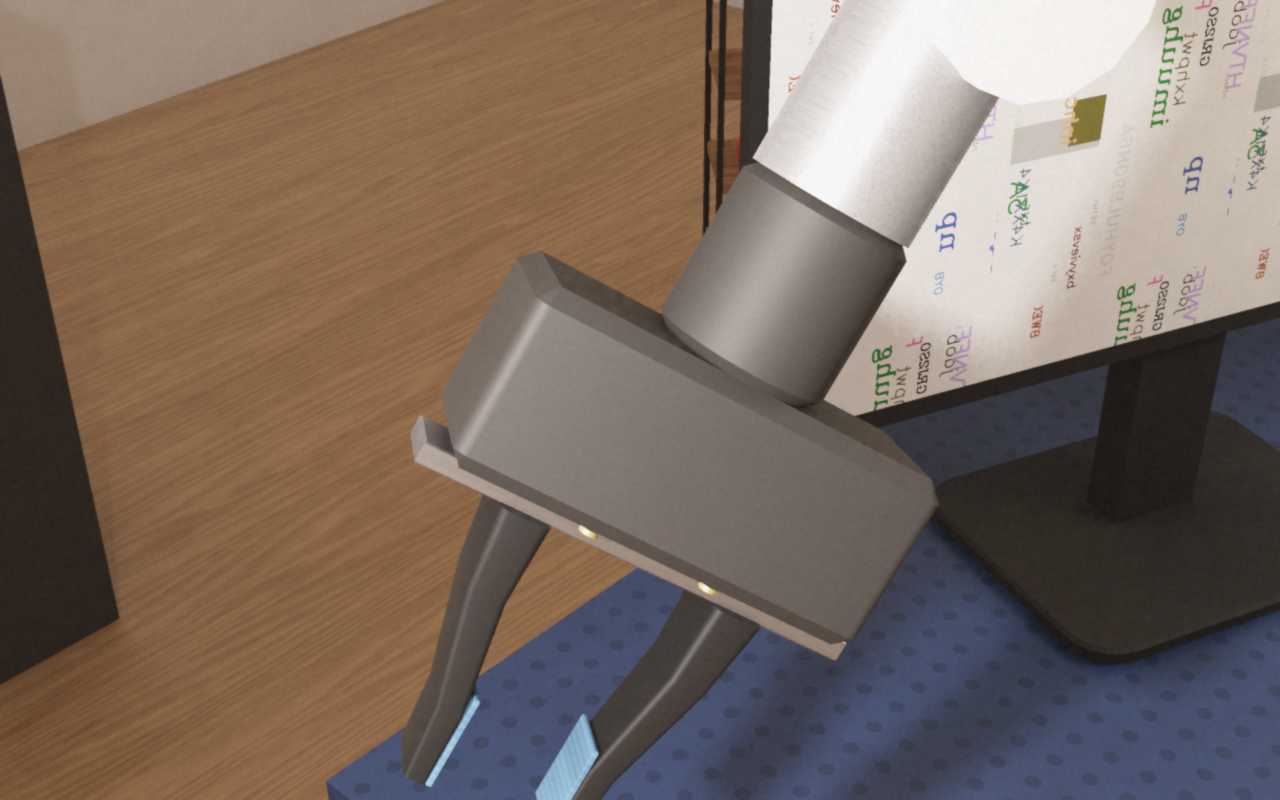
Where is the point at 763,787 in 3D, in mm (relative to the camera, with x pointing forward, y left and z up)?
(788, -58, -181)

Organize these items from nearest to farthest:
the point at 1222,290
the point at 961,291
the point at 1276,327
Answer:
1. the point at 961,291
2. the point at 1222,290
3. the point at 1276,327

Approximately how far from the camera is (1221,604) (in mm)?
884

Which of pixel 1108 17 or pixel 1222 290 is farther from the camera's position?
pixel 1222 290

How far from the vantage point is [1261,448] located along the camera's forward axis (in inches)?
39.69

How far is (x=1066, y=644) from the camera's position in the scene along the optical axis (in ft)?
2.846

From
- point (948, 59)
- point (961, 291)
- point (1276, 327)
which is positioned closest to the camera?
point (948, 59)

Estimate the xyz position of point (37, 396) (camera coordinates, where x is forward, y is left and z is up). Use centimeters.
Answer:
(212.8, 76.1, 0.4)

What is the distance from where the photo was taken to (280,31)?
13.766 feet

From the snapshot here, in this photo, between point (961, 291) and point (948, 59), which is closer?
point (948, 59)

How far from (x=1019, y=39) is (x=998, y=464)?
64.5 cm

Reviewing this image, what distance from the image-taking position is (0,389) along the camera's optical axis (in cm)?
208.4

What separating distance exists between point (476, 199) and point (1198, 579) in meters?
2.744

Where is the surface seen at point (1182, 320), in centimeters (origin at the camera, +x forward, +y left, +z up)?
(87.0, -28.0, 4.1)

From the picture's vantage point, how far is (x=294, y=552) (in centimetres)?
249.3

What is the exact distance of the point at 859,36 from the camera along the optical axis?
0.385 metres

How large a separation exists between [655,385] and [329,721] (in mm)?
1890

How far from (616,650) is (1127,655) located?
0.260 meters

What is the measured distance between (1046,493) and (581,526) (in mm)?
621

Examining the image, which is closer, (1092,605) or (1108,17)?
(1108,17)

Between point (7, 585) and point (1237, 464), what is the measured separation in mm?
1695

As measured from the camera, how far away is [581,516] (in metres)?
0.397

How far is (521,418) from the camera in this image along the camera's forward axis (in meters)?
0.385
